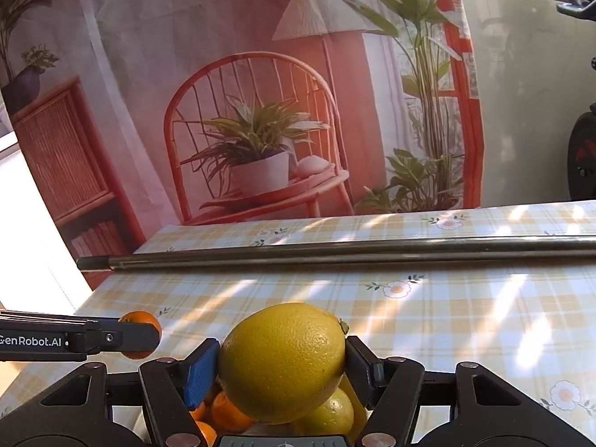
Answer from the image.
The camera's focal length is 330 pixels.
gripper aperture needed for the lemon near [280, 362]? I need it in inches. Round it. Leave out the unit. 2
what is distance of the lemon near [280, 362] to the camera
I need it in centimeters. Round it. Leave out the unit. 11
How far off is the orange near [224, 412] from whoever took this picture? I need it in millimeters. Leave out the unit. 239
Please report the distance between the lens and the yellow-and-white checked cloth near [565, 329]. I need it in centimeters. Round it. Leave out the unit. 23
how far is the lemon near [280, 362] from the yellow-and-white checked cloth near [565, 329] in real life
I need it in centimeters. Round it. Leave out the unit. 30
